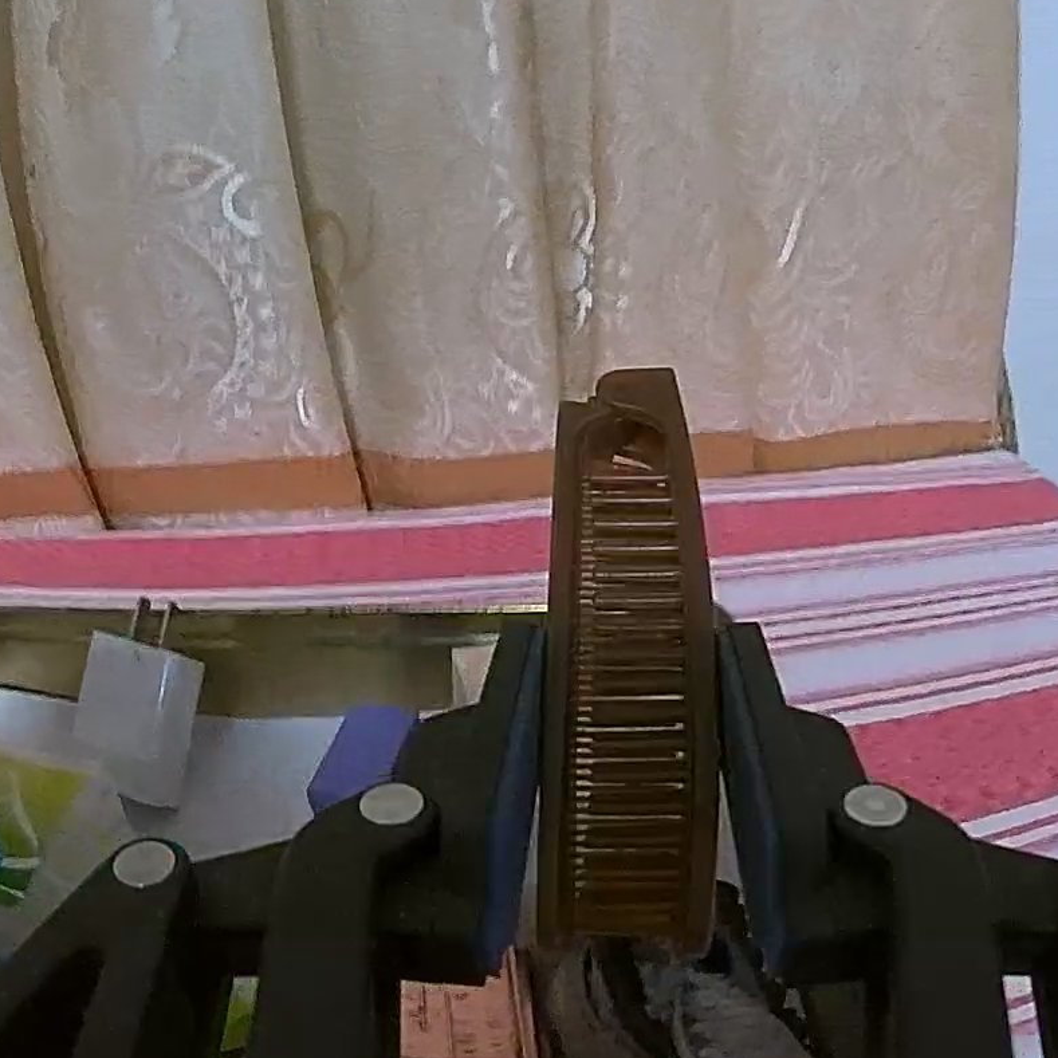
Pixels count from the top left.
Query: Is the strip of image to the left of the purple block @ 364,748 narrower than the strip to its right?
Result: Yes.
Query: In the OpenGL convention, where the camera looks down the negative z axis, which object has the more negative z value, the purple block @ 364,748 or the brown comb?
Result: The purple block.
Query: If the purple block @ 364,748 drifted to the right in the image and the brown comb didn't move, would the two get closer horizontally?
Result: Yes.
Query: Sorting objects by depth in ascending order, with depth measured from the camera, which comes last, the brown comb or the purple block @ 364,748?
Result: The purple block.
